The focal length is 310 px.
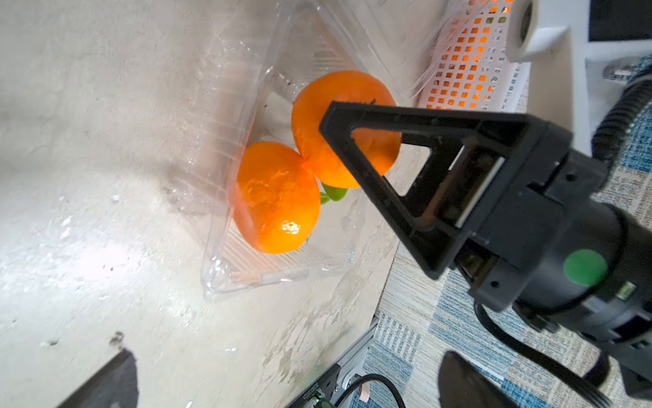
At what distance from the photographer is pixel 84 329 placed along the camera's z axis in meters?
0.145

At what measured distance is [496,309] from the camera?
14.1cm

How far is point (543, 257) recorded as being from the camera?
5.22 inches

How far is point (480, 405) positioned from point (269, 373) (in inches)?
11.93

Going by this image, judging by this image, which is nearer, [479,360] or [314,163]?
[314,163]

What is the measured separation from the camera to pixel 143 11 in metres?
0.119

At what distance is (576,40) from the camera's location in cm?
15.2

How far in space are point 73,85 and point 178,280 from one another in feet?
0.391

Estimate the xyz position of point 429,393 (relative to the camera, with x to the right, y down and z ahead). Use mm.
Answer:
(214, 378, 711)

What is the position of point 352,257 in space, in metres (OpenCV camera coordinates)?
(0.032, 0.067, 0.437)

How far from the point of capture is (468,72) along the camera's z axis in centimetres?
41.1

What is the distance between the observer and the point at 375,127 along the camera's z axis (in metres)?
0.141

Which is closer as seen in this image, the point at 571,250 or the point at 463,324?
the point at 571,250

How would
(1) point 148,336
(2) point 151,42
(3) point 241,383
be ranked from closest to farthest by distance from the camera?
(2) point 151,42, (1) point 148,336, (3) point 241,383

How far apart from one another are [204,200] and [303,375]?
1.110 ft

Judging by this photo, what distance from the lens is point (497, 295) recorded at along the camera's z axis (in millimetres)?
138

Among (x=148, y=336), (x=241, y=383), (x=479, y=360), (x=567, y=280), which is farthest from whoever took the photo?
(x=479, y=360)

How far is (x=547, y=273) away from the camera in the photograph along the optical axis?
14.8 centimetres

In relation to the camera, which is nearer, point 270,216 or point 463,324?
point 270,216

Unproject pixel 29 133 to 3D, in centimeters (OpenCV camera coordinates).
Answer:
(-10.9, -2.4, 10.0)

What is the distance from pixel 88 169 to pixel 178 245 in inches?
2.72

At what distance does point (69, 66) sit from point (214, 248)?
5.06 inches

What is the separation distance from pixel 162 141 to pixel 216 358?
183mm
